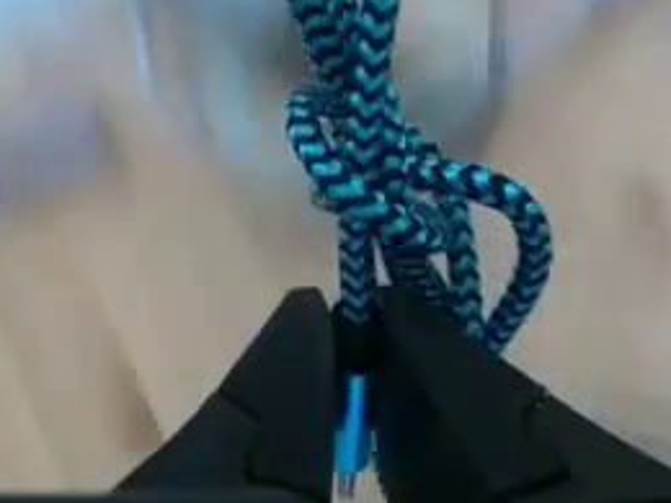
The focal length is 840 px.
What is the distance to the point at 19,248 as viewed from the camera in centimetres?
32.6

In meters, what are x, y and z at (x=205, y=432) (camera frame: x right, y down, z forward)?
(-0.011, 0.014, 0.068)

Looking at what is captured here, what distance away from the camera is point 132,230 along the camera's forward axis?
305mm

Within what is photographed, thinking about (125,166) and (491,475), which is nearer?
(491,475)

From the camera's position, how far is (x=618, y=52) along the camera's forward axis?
0.243 meters

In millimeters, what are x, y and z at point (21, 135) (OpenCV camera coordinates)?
(-130, -48, 334)

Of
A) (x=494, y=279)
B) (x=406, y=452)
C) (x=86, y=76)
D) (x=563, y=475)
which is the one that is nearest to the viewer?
(x=563, y=475)

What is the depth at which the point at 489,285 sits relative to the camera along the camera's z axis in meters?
0.250

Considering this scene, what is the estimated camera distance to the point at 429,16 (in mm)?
250

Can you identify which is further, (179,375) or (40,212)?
(40,212)

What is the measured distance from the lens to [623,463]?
6.5 centimetres

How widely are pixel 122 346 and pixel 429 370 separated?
0.237m

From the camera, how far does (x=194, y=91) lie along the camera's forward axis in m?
0.301

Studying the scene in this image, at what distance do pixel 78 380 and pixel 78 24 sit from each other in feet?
0.467

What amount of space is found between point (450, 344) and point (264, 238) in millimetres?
198

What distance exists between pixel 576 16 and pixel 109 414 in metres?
0.205

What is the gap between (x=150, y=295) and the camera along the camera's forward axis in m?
0.298

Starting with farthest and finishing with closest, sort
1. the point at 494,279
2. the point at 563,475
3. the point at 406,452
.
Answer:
the point at 494,279 → the point at 406,452 → the point at 563,475

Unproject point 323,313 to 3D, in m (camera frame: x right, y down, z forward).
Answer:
(-0.002, 0.007, 0.096)

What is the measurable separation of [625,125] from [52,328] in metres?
0.214

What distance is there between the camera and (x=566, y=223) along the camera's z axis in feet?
0.802

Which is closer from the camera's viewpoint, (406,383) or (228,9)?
(406,383)

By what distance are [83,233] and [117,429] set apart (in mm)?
74
